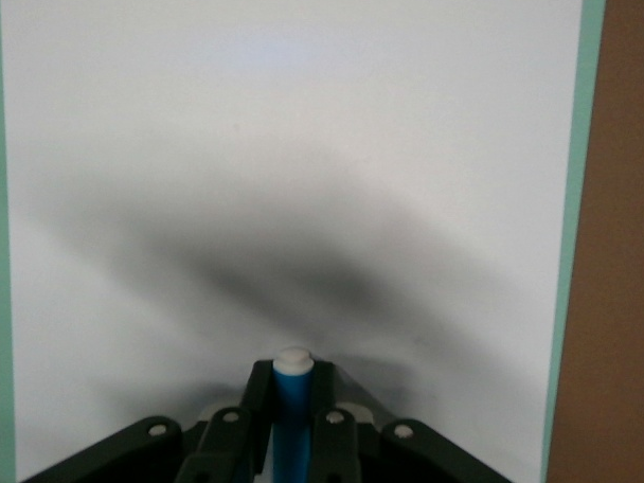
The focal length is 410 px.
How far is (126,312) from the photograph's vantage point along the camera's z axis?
0.16m

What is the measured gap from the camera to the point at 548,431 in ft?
0.53

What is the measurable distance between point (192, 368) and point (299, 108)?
0.354 ft

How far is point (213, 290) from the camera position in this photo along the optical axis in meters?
0.16

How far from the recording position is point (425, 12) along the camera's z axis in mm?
148

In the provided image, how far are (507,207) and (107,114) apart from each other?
0.15 meters

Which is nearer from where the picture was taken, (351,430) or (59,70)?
(351,430)

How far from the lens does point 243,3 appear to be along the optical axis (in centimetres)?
14.8

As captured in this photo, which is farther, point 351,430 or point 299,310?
point 299,310

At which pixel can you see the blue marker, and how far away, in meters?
(293, 409), 0.149 meters

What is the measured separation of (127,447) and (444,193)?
0.422 ft

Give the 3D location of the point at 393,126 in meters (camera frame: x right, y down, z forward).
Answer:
(0.026, -0.043, 0.151)

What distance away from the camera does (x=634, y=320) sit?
15.8cm

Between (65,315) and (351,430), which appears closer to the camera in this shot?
(351,430)

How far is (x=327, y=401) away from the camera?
0.428 feet

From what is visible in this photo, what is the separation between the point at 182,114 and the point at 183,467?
4.59 inches

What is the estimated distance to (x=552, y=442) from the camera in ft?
0.54

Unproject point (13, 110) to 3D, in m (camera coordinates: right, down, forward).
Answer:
(-0.115, -0.049, 0.152)
